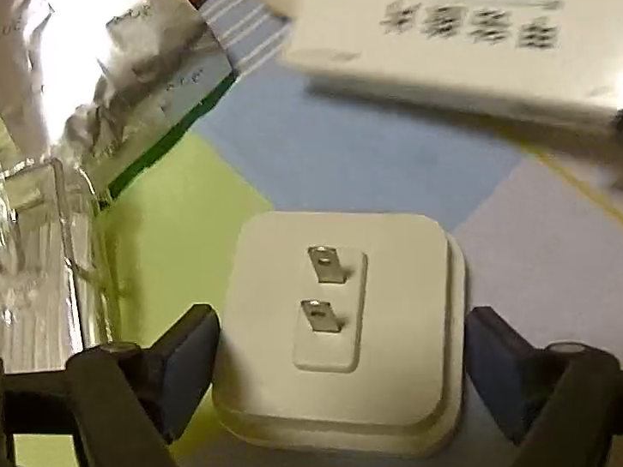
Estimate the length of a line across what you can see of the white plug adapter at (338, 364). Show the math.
True span ≈ 5.6 cm
Opposite edges: (333, 448), (348, 213)
Span in pixels = √((348 - 333)² + (448 - 213)²) = 235 px
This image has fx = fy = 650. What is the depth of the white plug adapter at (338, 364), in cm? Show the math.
Distance from the camera = focal length × true span / span in pixels = 650 × 5.6 / 235 = 15.5 cm
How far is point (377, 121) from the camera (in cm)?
21.3
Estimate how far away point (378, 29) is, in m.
0.19
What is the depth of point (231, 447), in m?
0.16
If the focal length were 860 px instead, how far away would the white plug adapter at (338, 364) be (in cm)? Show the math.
Distance from the camera = focal length × true span / span in pixels = 860 × 5.6 / 235 = 20.5 cm
